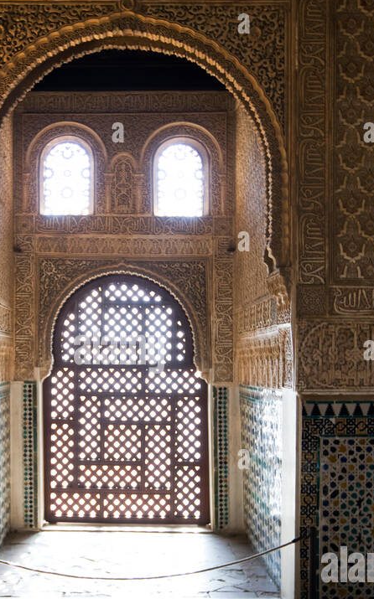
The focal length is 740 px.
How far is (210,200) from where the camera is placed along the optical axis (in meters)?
6.72

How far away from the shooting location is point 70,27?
14.0 ft

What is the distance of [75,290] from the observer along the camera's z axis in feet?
21.8

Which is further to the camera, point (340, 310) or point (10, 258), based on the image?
point (10, 258)

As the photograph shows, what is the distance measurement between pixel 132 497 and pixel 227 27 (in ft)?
13.0

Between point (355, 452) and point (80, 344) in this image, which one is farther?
point (80, 344)

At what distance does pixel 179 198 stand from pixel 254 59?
2.49m

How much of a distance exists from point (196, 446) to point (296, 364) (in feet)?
8.86

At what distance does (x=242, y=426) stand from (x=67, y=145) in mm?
2915

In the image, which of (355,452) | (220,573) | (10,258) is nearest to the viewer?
(355,452)

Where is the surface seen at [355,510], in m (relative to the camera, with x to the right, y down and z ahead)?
(0.93, 1.17, 4.09)

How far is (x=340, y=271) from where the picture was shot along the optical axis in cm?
422

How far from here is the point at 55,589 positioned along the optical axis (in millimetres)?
4443

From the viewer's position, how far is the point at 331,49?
14.3 ft

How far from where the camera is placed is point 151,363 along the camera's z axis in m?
6.70

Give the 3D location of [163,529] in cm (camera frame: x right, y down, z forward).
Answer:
(-20, 201, 632)

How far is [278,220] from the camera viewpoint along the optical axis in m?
4.26

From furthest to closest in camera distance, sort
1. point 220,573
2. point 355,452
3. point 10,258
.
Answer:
point 10,258 > point 220,573 > point 355,452

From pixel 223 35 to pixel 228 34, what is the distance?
28mm

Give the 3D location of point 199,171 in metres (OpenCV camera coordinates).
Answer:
(0.10, -1.12, 6.80)

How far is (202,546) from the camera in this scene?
5.79 meters

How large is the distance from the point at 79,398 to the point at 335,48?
12.0 feet

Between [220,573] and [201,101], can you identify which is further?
[201,101]
